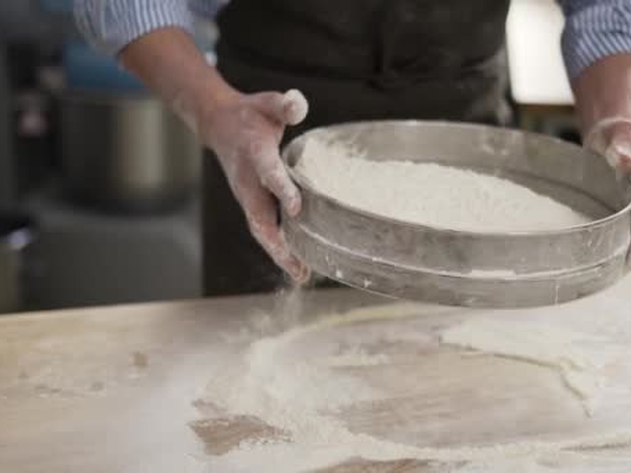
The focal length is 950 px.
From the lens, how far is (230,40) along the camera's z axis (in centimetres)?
147

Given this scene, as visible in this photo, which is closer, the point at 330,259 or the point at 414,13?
the point at 330,259

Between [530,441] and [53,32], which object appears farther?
[53,32]

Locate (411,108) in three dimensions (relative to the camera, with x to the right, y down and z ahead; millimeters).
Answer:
(148, -197, 1454)

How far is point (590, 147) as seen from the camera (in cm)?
121

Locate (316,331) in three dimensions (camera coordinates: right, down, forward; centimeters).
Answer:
(0, 12, 121)

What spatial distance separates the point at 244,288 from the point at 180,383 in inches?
18.7

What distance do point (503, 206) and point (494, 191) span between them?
0.04 meters

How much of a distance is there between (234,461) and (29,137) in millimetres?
2569

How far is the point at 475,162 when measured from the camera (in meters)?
1.18

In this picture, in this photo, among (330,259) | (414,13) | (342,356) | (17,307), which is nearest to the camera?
(330,259)

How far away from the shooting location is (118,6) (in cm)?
121

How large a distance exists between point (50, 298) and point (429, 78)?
1.92m

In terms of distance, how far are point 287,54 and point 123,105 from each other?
1525mm

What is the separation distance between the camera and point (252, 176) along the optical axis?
103 centimetres

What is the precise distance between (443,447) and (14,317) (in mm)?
578

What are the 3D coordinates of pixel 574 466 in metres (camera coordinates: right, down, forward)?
(0.26, 0.23, 0.94)

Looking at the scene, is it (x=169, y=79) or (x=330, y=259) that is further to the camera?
(x=169, y=79)

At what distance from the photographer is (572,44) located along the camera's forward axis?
1.40 m

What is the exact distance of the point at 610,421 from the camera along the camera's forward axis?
1.02m

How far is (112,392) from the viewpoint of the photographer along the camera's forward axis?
1044 millimetres

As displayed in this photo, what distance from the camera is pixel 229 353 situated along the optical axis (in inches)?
44.9

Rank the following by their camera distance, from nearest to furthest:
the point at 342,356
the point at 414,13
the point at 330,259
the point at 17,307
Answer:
the point at 330,259, the point at 342,356, the point at 414,13, the point at 17,307
